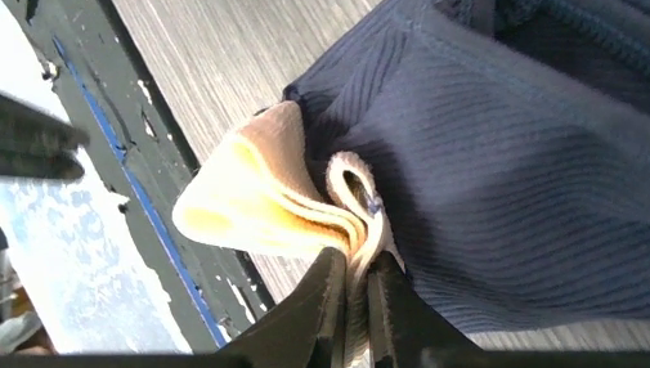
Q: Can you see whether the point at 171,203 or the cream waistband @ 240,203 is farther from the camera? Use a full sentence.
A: Measured from the camera, the farther of the point at 171,203 and the cream waistband @ 240,203 is the point at 171,203.
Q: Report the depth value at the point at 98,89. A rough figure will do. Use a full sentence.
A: Judging by eye, the point at 98,89 is 30 cm from the camera.
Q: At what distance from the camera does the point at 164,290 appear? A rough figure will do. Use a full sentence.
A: Looking through the camera, the point at 164,290 is about 32 cm away.
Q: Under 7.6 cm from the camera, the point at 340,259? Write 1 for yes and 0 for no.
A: 0
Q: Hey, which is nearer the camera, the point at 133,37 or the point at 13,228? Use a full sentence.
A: Of the point at 133,37 and the point at 13,228, the shallower in depth is the point at 133,37.
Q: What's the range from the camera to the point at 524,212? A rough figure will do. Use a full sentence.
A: Along the camera's viewing axis, the point at 524,212 is 10 cm out.
